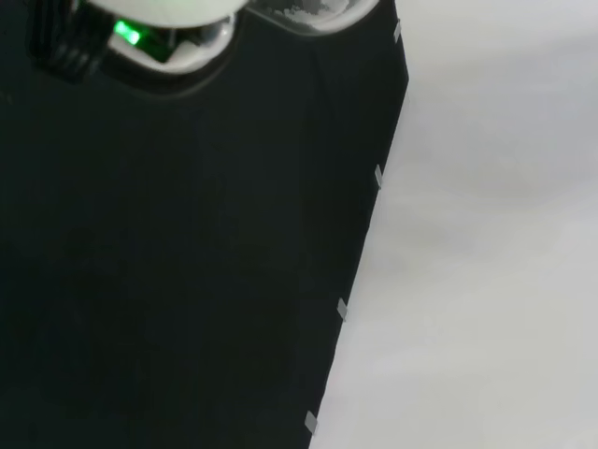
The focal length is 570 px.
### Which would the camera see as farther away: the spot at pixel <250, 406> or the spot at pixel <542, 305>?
Measured from the camera, the farther of the spot at pixel <250, 406> and the spot at pixel <542, 305> is the spot at pixel <542, 305>.

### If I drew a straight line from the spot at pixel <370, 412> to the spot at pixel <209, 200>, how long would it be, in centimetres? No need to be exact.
Going straight from the spot at pixel <370, 412> to the spot at pixel <209, 200> covers 40 centimetres.

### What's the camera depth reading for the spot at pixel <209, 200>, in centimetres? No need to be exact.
The distance between the lens and the spot at pixel <209, 200> is 50 centimetres.

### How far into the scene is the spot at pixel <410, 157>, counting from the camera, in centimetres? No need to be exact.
From where the picture was taken, the spot at pixel <410, 157> is about 96 centimetres away.

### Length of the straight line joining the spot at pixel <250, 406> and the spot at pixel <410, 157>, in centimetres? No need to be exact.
The vector from the spot at pixel <250, 406> to the spot at pixel <410, 157> has a length of 53 centimetres.

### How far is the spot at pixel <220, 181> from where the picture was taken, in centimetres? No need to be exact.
Measured from the camera, the spot at pixel <220, 181> is 52 centimetres away.

